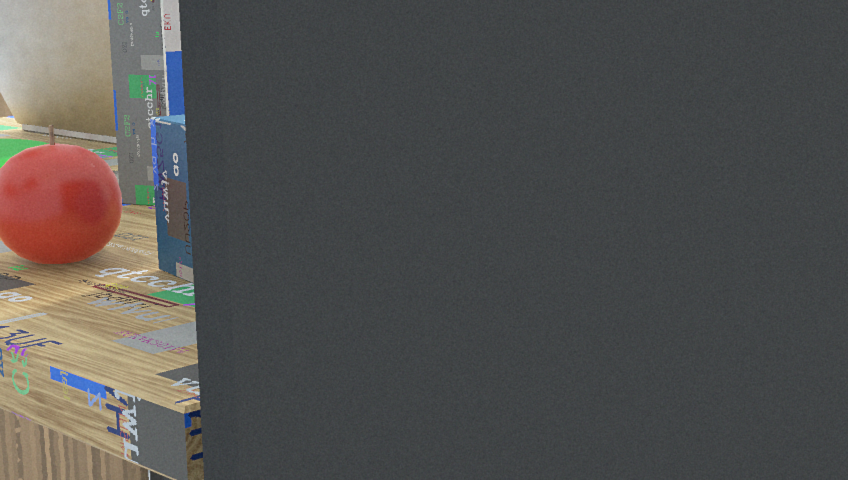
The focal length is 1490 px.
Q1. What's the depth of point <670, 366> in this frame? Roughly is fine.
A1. 25 in

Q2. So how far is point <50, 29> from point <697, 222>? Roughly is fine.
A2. 27 in

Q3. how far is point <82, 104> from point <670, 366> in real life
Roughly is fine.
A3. 28 in

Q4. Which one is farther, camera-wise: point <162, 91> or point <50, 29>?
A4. point <50, 29>

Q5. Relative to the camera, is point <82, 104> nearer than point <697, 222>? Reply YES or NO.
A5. NO

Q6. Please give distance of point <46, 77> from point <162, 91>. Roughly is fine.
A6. 14 in

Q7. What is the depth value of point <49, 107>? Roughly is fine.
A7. 50 in

